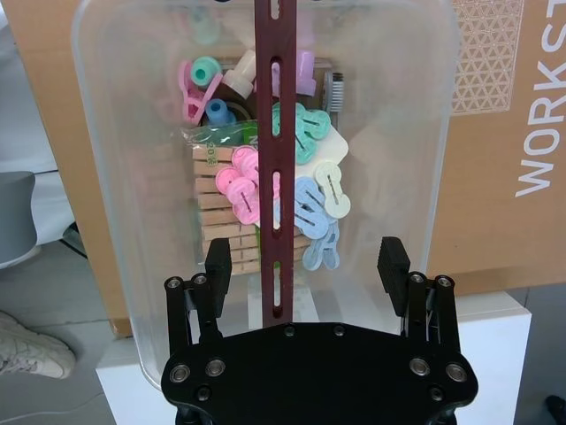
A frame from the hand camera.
Between the spot at pixel [119, 168] and the spot at pixel [441, 24], the more distant from the lens is the spot at pixel [119, 168].
The depth of the spot at pixel [291, 64] is 15.5 cm.
The distance from the camera to the spot at pixel [213, 376] is 10.9 cm.
The spot at pixel [88, 341] is at a depth of 103.5 cm.
Seen from the camera, the spot at pixel [178, 145] lies at a depth of 32.5 cm.
From the viewpoint of this photo, the spot at pixel [113, 277] is 38.7 cm away.
